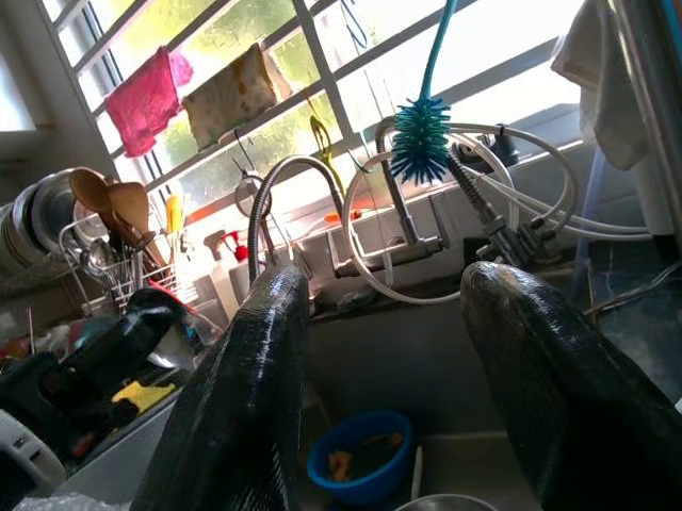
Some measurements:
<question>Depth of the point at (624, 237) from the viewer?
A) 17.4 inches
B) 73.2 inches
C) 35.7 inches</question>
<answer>A</answer>
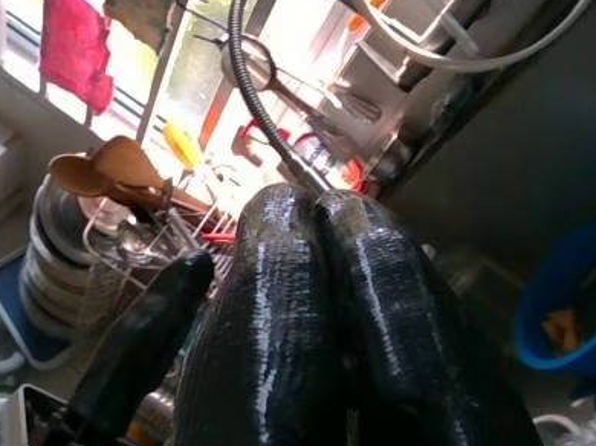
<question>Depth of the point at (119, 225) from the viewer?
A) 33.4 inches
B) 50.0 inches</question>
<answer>A</answer>
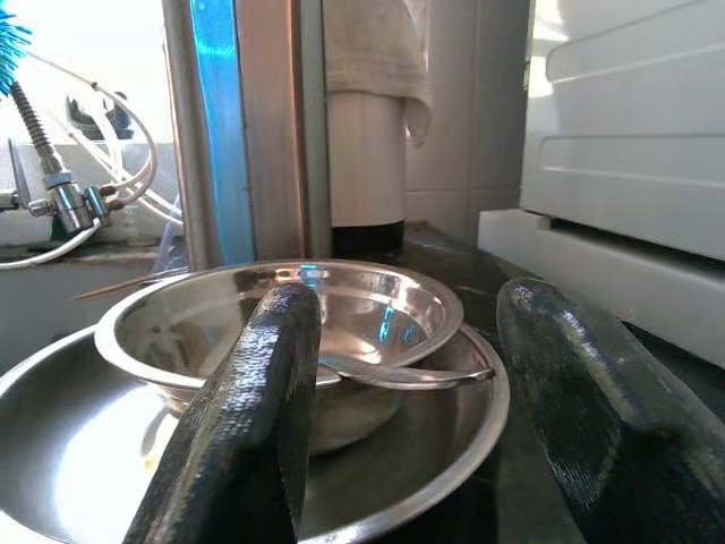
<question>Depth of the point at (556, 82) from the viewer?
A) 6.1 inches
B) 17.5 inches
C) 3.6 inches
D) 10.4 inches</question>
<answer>B</answer>
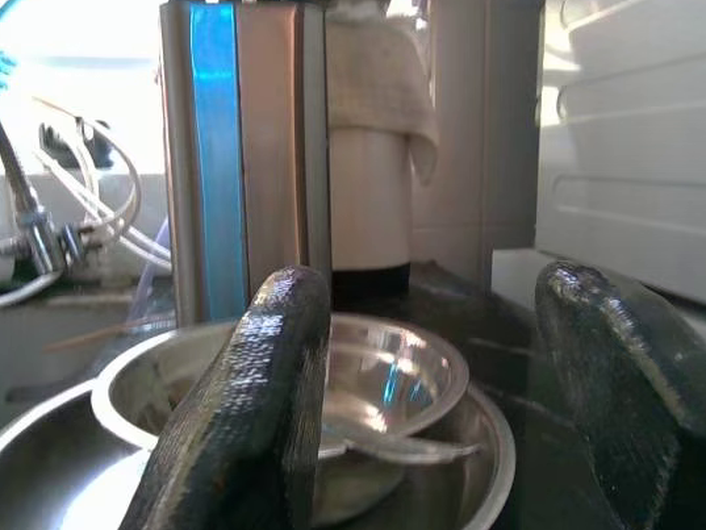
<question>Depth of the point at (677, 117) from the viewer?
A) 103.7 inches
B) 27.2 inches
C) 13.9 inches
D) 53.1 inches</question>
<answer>C</answer>
